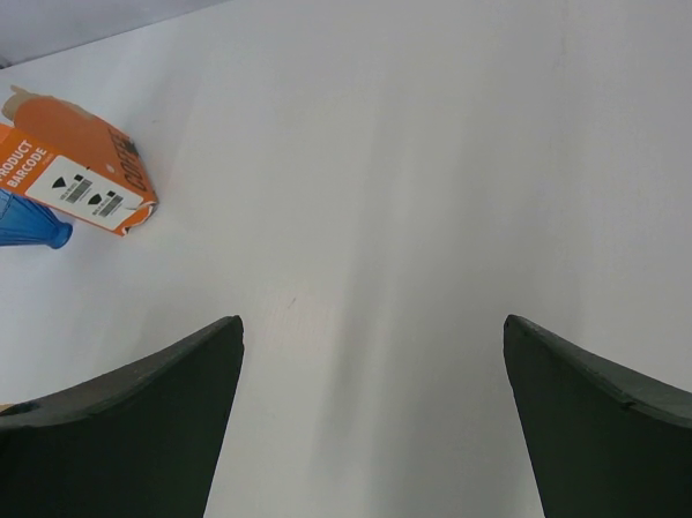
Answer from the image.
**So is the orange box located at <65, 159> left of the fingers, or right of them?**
left

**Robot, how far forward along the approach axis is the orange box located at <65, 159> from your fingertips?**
22.6 centimetres

